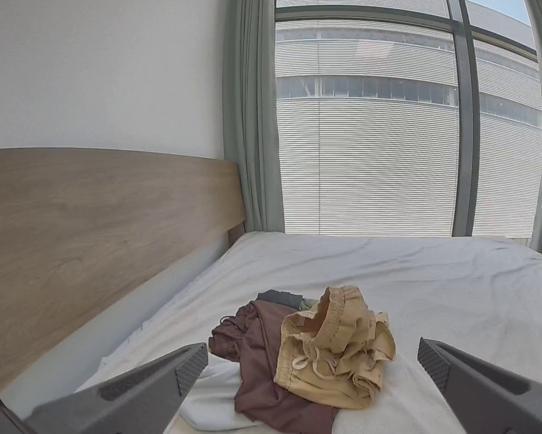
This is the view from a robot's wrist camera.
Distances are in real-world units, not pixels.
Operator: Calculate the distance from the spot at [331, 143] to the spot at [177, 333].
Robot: around 141.4 cm
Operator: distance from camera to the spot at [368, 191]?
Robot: around 148.5 cm
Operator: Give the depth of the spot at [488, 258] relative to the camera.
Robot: around 82.8 cm
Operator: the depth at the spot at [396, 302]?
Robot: around 60.9 cm
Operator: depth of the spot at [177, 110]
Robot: around 93.5 cm
